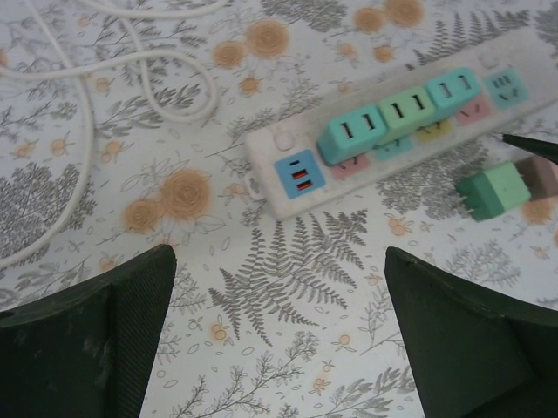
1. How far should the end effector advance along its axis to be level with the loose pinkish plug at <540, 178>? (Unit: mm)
Approximately 139 mm
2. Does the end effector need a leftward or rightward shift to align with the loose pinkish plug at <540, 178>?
Right
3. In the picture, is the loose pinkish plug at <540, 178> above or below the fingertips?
Above
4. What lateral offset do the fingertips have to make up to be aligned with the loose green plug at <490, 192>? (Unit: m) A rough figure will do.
0.19 m to the right
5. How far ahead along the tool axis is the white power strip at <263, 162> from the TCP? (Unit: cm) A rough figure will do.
Approximately 13 cm
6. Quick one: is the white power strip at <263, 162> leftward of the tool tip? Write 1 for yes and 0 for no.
1
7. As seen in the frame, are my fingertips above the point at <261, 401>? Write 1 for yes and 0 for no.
1
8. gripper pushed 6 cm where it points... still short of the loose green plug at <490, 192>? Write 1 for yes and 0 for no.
1
